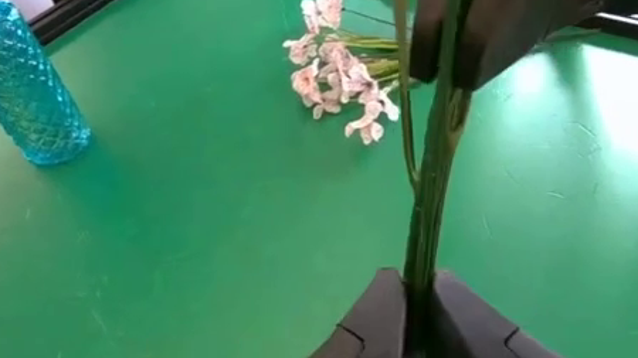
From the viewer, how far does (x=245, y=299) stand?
299mm

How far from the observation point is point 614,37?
1.603 feet

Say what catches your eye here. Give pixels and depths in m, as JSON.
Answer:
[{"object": "table", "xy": [637, 109], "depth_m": 0.411}]

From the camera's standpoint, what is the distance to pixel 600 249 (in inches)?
12.30

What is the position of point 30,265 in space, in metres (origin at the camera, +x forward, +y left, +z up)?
(0.323, 0.195, -0.059)

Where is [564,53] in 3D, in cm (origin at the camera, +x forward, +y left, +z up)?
(47.1, -25.9, 13.3)

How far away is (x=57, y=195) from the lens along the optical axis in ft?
1.19

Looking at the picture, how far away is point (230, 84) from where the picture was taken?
17.67 inches

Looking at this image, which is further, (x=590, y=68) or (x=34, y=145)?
(x=590, y=68)

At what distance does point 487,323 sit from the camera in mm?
72

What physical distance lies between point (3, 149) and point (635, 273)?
50.0 centimetres

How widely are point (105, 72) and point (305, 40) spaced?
196 millimetres

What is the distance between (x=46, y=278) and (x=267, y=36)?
314 mm

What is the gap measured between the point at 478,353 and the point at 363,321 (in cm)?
2.0

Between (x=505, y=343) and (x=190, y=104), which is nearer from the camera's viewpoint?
(x=505, y=343)

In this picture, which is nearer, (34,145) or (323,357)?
(323,357)

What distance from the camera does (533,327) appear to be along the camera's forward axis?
0.907 ft

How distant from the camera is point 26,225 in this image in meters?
0.34
